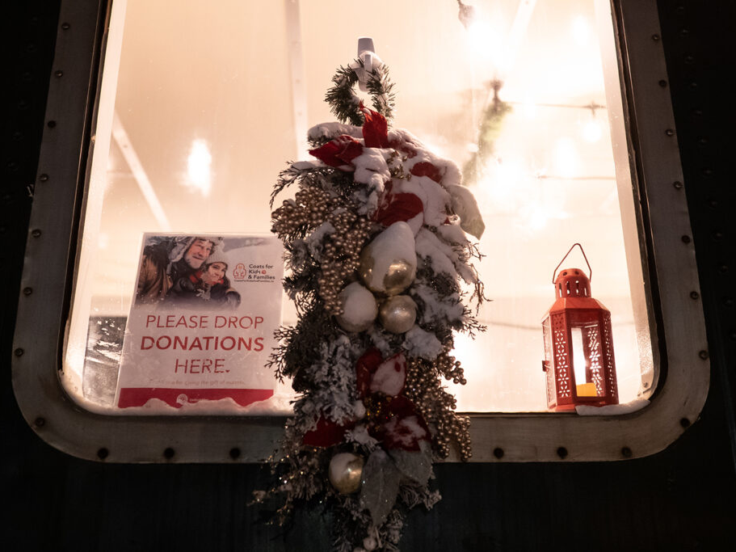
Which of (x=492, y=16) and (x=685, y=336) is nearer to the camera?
(x=685, y=336)

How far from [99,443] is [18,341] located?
8.9 inches

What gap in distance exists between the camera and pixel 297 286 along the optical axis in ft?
3.20

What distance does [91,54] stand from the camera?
127cm

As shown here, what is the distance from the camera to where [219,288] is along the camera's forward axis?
1.19 m

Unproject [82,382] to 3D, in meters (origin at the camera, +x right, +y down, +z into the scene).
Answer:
(-0.49, 0.18, 1.12)

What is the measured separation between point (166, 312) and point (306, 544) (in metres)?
0.47

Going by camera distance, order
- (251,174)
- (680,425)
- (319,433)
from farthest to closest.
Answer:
(251,174)
(680,425)
(319,433)

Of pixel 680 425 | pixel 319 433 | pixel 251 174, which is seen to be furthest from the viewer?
pixel 251 174

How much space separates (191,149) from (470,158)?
60 centimetres

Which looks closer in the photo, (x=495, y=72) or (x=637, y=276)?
(x=637, y=276)

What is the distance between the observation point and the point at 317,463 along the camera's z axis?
92 centimetres

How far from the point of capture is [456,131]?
1423 mm

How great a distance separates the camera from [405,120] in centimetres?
147

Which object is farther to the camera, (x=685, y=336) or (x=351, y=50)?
(x=351, y=50)

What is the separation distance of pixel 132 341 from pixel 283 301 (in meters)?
0.31

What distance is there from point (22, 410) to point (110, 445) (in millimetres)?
159

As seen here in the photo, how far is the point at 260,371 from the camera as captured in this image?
1153 millimetres

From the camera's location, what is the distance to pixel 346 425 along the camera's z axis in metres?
0.90

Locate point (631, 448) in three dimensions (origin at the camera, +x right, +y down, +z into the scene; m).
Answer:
(0.45, 0.30, 1.12)

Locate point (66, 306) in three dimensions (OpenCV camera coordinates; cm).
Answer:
(-52, 5, 112)

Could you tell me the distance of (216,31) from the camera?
151 cm

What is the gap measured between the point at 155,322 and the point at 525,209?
0.79 metres
